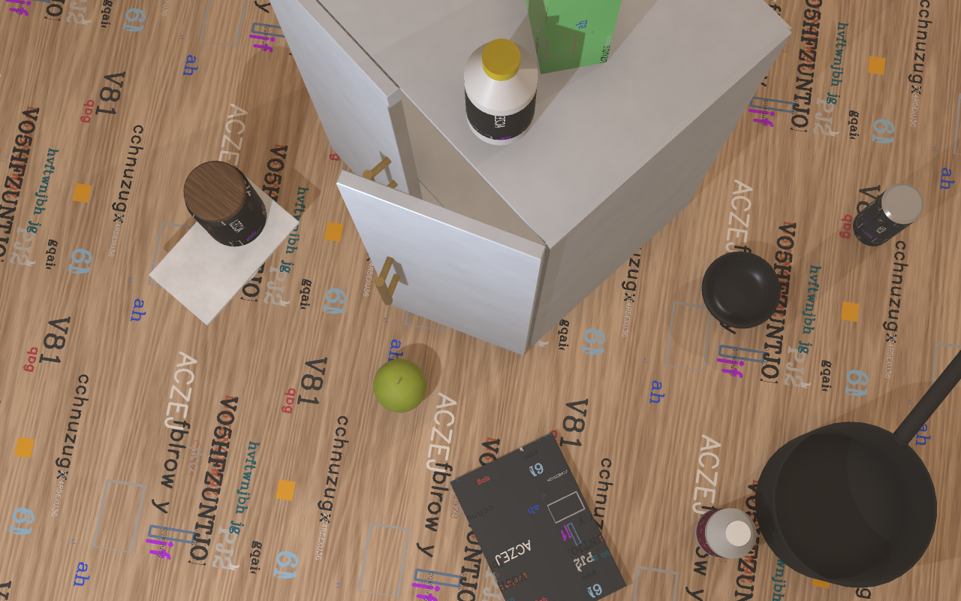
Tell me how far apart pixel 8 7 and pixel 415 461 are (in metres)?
0.869

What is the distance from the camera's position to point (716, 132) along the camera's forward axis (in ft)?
4.155

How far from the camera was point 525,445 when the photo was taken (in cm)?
160.9

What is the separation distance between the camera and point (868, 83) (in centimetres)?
171.0

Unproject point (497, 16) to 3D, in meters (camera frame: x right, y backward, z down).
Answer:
(0.015, -1.096, -0.254)

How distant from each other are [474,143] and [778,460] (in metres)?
0.685

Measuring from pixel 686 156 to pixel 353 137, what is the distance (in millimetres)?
415

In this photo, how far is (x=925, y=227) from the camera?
5.486ft

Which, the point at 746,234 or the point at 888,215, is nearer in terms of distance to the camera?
the point at 888,215

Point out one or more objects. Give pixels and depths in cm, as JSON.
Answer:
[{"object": "can", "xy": [888, 215], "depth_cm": 154.1}, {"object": "pot", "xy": [853, 497], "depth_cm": 160.3}]

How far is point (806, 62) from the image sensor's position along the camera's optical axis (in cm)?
171.7

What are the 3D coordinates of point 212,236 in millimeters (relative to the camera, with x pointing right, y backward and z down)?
(-345, -1574, -82)

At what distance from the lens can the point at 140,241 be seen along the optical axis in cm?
167.9

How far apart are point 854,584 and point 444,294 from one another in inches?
23.93

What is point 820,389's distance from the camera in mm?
1633

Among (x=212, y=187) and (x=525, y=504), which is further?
(x=525, y=504)

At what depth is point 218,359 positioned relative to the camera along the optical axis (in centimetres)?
164.9

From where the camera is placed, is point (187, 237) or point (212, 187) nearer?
point (212, 187)
